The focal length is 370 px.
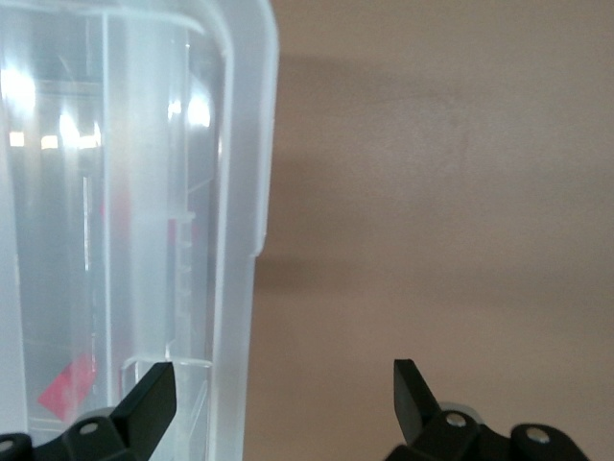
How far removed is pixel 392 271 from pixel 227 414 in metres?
0.17

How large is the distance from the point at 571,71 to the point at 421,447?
31.9cm

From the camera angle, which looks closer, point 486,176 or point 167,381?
point 167,381

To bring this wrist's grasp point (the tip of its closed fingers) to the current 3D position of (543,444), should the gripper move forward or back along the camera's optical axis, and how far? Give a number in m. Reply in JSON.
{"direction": "back", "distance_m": 0.073}

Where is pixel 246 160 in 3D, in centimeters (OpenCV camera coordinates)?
(-3.6, -4.1, 21.4)

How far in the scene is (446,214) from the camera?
1.027 ft

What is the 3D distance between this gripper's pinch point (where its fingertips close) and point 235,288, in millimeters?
78

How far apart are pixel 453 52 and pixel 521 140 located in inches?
3.54

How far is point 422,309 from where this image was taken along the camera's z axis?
0.33m

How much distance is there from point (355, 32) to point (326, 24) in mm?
23

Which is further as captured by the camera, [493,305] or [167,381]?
[493,305]

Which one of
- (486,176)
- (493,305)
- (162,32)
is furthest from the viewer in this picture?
(493,305)

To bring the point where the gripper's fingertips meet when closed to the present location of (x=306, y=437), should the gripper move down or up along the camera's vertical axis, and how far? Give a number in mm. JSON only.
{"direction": "down", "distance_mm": 140}

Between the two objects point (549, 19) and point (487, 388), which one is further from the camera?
point (487, 388)

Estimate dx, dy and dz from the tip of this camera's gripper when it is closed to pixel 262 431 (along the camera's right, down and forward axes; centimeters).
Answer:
(-3.5, 13.5, 19.6)

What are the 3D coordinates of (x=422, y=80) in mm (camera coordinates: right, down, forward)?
(89, -120, 292)

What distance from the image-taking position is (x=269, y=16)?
256 mm

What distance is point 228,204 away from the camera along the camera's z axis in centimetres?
22.0

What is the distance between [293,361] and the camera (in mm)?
344

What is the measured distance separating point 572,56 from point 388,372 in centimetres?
30.3

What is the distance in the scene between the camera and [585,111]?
0.964 ft

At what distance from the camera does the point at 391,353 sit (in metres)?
0.34

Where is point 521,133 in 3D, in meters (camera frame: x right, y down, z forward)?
(0.172, -0.080, 0.298)

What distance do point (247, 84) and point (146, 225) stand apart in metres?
0.15

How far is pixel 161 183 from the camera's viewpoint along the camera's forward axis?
0.29 metres

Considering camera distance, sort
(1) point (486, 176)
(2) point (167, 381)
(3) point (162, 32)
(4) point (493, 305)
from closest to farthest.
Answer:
(2) point (167, 381) → (3) point (162, 32) → (1) point (486, 176) → (4) point (493, 305)

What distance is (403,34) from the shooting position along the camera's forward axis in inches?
11.22
